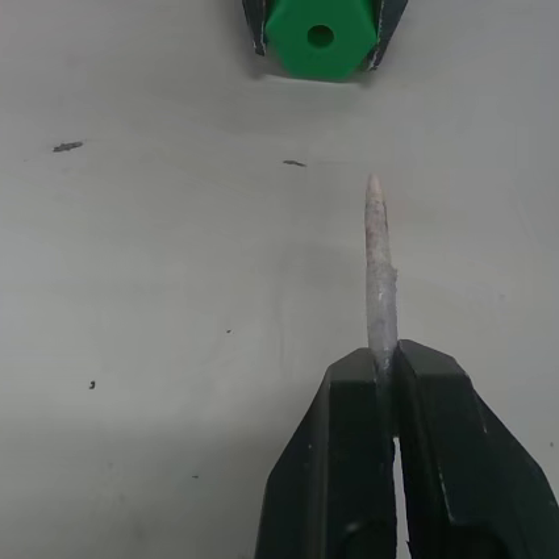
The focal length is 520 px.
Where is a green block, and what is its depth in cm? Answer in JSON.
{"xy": [320, 38], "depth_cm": 14.7}
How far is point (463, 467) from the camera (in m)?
0.06
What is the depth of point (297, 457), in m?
0.07
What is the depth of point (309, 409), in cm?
7.9
